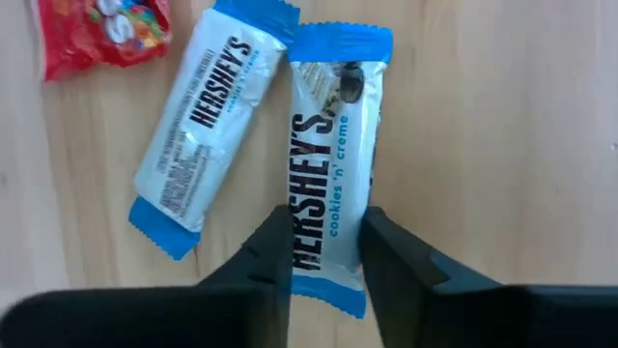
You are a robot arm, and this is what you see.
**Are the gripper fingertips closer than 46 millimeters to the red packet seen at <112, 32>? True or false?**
false

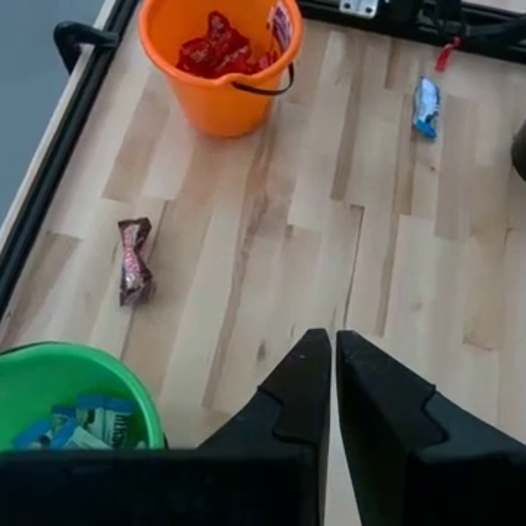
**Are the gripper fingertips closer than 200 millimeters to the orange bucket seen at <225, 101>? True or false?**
false

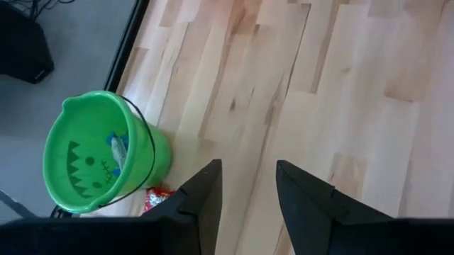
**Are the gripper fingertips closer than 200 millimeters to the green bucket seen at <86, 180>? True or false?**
false

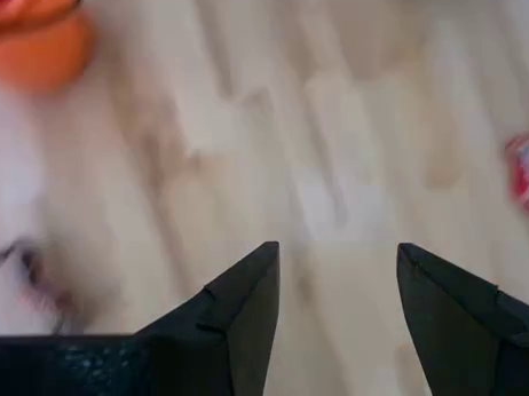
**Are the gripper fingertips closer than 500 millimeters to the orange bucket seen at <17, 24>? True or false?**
true

